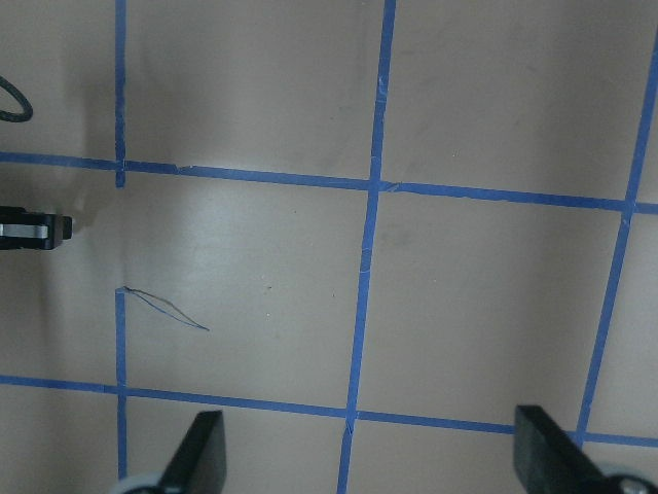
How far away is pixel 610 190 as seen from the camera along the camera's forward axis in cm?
44.4

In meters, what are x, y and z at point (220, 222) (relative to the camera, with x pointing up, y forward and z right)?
(0.024, 0.470, -0.109)

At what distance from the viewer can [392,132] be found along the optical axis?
44.4 centimetres

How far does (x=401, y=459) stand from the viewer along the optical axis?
512 mm

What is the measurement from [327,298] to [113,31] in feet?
1.053

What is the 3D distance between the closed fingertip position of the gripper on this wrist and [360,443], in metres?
0.382

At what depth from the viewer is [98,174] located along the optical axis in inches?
18.37

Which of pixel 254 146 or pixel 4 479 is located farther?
pixel 4 479

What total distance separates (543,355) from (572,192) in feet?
0.536

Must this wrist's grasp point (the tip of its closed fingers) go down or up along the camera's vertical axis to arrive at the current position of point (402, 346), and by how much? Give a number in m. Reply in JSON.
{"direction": "down", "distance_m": 0.043}

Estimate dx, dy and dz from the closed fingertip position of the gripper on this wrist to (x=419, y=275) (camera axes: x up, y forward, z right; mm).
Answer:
(30, 310, 76)

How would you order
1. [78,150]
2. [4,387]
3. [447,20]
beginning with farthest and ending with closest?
[4,387]
[78,150]
[447,20]

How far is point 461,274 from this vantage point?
46.8cm

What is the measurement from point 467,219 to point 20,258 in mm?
451

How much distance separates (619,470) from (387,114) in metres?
0.442

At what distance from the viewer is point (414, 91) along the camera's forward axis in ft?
1.428

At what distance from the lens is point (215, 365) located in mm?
501

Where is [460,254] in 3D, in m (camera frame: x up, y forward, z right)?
(-0.007, 0.464, 0.125)

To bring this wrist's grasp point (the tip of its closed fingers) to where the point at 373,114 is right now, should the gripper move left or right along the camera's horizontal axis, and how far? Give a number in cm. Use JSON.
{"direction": "right", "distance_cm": 2.7}

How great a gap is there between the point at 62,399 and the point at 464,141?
1.634ft

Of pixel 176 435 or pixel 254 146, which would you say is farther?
pixel 176 435

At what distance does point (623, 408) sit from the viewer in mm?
487

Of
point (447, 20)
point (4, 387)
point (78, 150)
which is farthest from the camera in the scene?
point (4, 387)

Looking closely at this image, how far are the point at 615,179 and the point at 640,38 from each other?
0.123 m

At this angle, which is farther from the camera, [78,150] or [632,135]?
[78,150]

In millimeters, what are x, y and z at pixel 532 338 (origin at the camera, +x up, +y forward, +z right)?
(-91, 477, 200)

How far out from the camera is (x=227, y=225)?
470 mm
